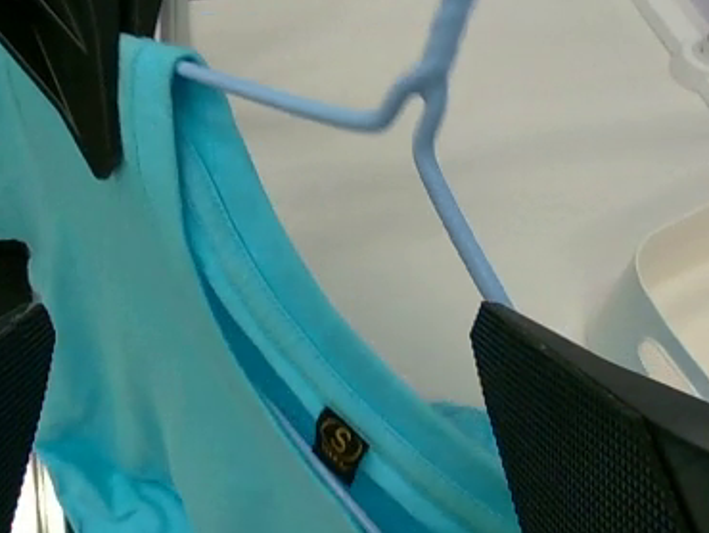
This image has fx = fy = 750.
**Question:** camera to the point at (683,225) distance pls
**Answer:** 570 millimetres

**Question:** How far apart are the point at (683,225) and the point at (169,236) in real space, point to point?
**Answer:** 457 millimetres

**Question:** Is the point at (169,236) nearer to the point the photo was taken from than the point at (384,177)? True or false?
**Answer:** True

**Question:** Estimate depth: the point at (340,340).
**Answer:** 209 millimetres

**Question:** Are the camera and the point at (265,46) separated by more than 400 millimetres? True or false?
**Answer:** True

